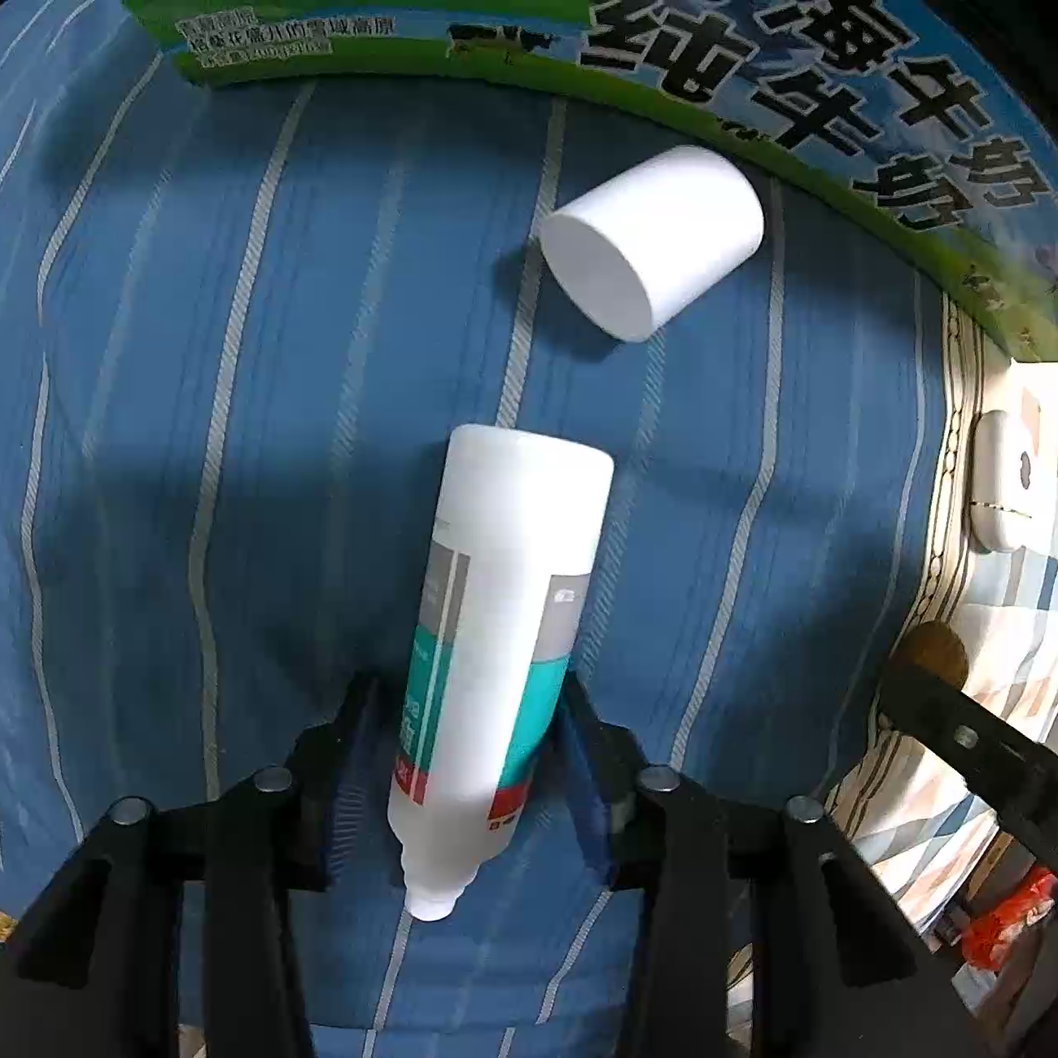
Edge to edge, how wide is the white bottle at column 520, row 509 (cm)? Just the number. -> 3.0
